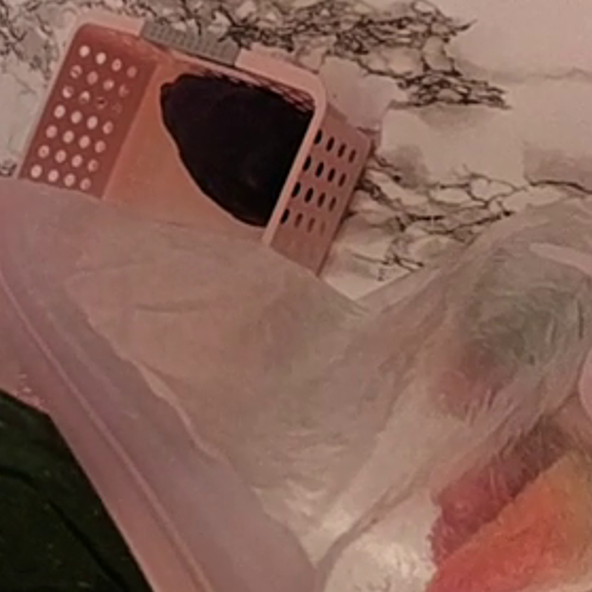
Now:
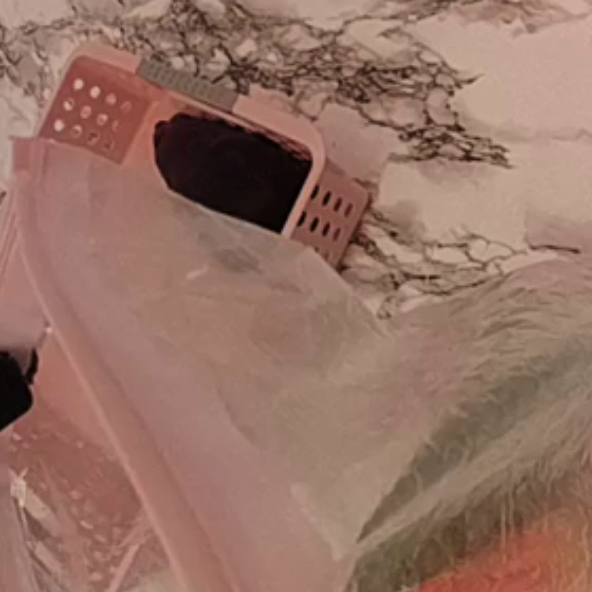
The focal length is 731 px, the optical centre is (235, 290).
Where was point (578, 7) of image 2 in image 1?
out of view
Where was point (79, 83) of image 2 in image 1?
[85, 50]
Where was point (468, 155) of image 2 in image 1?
[466, 98]
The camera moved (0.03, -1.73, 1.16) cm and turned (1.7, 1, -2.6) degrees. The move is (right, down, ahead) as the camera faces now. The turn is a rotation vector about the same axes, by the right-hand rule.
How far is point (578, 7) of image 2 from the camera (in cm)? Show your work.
In image 1: out of view, so can't triangulate
Depth ≈ 36.2 cm
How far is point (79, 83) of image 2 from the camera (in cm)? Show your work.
In image 1: (85, 50)
Lens distortion: too large to triangulate
Depth ≈ 46.1 cm
